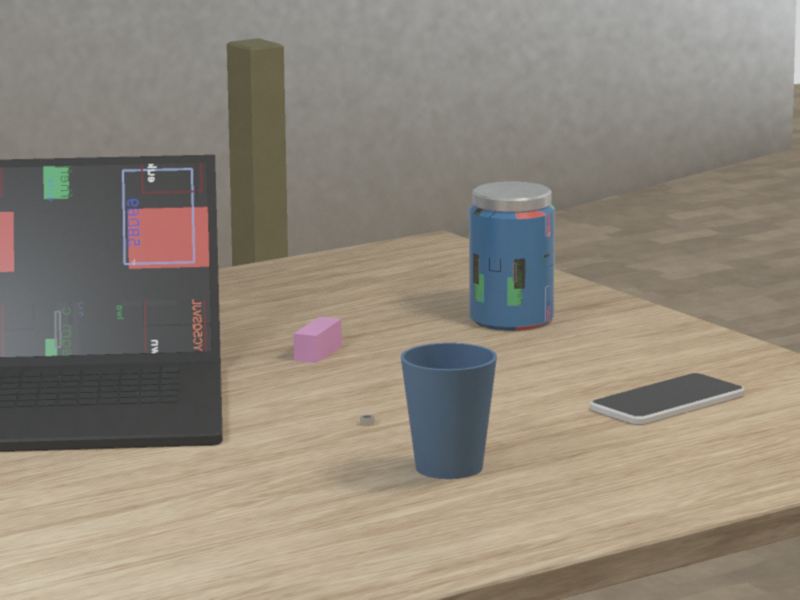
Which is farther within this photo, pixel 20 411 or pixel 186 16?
pixel 186 16

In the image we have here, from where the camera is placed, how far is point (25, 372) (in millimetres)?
2662

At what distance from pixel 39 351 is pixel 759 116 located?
5.399m

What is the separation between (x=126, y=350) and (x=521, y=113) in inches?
177.19

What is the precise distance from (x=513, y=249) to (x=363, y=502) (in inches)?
21.31

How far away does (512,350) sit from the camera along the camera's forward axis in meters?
2.765

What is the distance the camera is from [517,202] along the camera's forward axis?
9.170 feet

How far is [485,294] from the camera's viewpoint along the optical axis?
111.31 inches

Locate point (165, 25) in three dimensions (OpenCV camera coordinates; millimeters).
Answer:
(-527, -617, 6191)

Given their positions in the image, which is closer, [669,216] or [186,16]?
[186,16]

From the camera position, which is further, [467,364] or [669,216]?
[669,216]

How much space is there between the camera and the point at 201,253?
8.933ft

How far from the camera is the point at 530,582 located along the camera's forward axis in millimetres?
2173

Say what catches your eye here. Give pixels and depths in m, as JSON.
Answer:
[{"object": "jar", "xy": [511, 256], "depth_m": 2.806}, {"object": "cup", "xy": [449, 406], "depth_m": 2.362}]

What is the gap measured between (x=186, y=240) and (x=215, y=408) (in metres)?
0.240

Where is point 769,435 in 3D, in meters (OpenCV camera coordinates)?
(0.335, 0.123, 2.497)

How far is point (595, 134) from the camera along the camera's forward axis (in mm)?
7359

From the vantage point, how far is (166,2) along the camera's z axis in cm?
618.0
